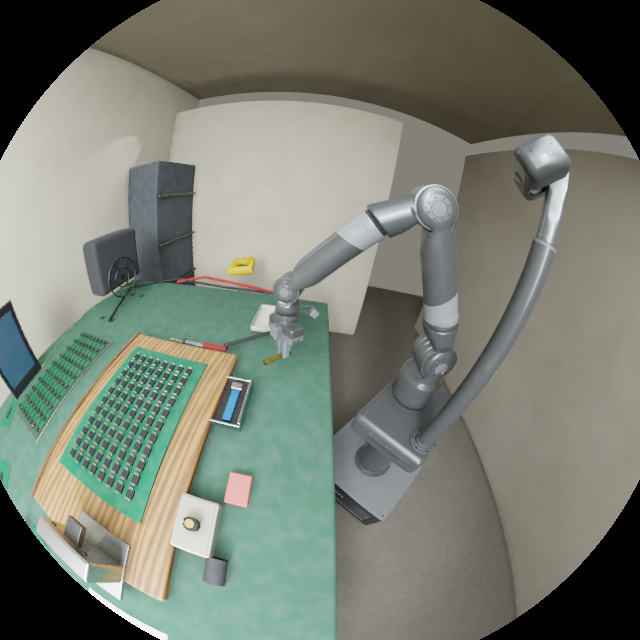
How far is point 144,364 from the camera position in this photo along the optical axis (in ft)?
1.969

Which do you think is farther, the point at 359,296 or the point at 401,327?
the point at 401,327

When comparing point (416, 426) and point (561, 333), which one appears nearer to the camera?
point (416, 426)

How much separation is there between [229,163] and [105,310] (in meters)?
1.569

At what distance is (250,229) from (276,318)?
157.9cm

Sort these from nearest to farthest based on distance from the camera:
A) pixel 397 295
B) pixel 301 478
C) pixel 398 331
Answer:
pixel 301 478 → pixel 398 331 → pixel 397 295

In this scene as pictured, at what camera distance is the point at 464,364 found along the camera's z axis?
1683 millimetres

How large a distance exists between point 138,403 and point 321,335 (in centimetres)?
83.0

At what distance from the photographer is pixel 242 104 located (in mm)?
1145

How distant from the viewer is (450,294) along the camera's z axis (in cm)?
43.8

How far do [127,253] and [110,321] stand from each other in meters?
0.392

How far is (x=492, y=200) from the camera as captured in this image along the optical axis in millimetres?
1324

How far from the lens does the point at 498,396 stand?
118.3cm

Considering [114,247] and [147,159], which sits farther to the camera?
[147,159]

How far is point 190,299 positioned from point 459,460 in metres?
2.202

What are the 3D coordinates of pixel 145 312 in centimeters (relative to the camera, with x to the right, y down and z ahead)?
(-97.6, -4.2, 92.9)

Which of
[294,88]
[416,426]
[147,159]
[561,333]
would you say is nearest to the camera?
[416,426]

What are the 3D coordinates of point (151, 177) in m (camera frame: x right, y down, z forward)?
(-1.268, -1.072, 1.011)

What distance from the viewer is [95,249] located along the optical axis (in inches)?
23.05

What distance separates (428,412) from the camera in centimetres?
61.3

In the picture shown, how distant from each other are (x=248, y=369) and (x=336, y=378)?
1164 mm

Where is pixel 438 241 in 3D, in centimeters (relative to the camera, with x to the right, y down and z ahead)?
(24.7, -16.4, 38.3)

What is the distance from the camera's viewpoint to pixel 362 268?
2.017 meters
